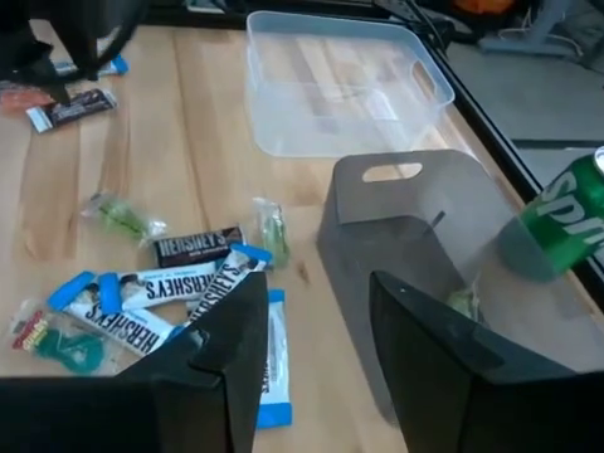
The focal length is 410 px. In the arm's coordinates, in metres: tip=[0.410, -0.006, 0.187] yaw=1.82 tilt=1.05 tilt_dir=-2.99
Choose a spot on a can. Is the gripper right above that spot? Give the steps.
Can: at (576, 227)
Going straight down, the gripper lands at: (254, 443)
Offset right in the picture ≈ 0.236 m
Offset up in the picture ≈ 0.146 m
Picture right, in the arm's axes = (cos(yaw), sin(yaw)) = (cos(1.82), sin(1.82)) = (-0.247, 0.969)
Picture up, in the arm's axes = (-sin(yaw), cos(yaw)) = (-0.969, -0.247)
Move = offset right × picture right + offset up × picture up = 0.236 × (-0.247, 0.969) + 0.146 × (-0.969, -0.247) = (-0.200, 0.193) m
New position = tip + move = (0.410, -0.006) + (-0.200, 0.193) = (0.210, 0.187) m
Length of the move = √((-0.200)² + 0.193²) = 0.278 m
Lined up (within 0.02 m)? 0.278 ≥ 0.02, so no
